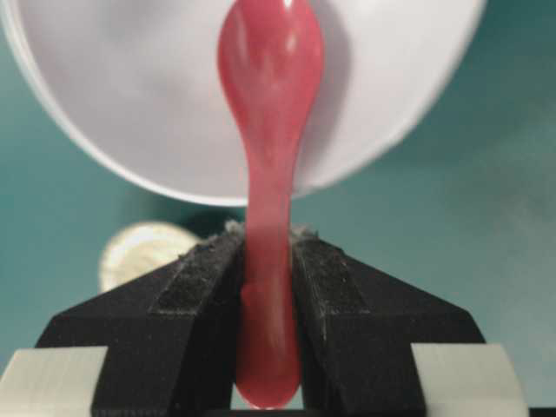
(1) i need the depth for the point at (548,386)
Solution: ~253 millimeters
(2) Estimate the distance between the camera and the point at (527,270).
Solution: ~240 millimeters
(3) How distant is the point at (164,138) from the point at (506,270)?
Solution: ~153 millimeters
